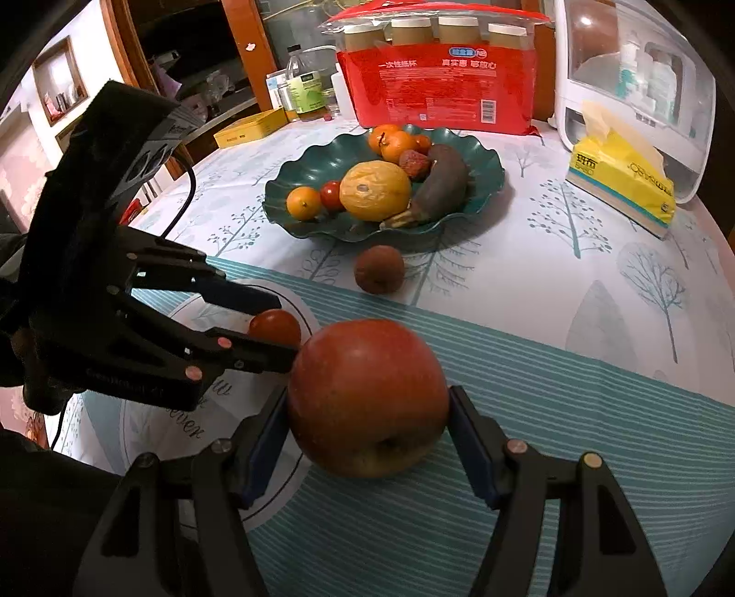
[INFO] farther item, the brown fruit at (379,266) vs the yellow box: the yellow box
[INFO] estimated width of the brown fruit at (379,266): 0.03 meters
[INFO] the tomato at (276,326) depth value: 0.16 meters
